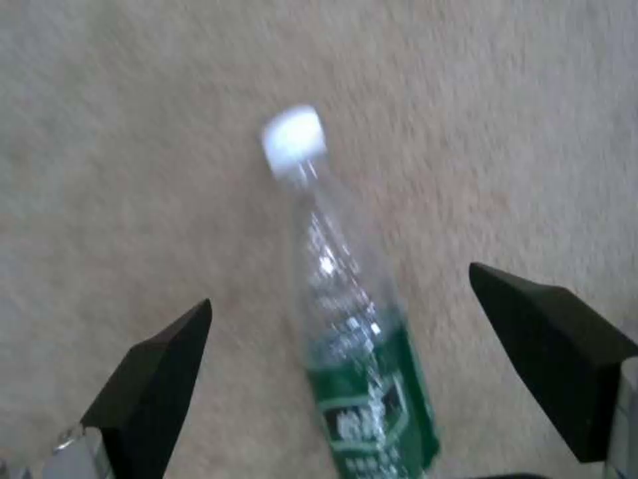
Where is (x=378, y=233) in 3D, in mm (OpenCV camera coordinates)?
(37, -1, 203)

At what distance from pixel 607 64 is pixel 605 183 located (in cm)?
7.1

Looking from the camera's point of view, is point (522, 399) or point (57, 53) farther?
point (522, 399)

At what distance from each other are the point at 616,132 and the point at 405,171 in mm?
188

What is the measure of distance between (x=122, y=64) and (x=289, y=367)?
0.499ft

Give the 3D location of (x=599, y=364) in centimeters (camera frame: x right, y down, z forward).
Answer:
(6.3, 2.2, 7.3)

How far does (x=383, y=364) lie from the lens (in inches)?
5.74

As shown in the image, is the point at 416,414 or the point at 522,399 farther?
the point at 522,399

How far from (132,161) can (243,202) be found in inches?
2.31

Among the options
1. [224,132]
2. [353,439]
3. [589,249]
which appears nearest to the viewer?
[353,439]

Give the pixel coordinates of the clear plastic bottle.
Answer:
(346, 320)

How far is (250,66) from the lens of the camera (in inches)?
7.33

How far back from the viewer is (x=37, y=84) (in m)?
0.160

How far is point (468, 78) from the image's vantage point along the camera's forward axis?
22.3 cm

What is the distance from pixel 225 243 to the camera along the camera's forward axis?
18.1 centimetres

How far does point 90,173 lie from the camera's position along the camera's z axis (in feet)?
0.540

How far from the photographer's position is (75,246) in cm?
16.2

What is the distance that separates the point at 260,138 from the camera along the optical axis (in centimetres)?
18.7
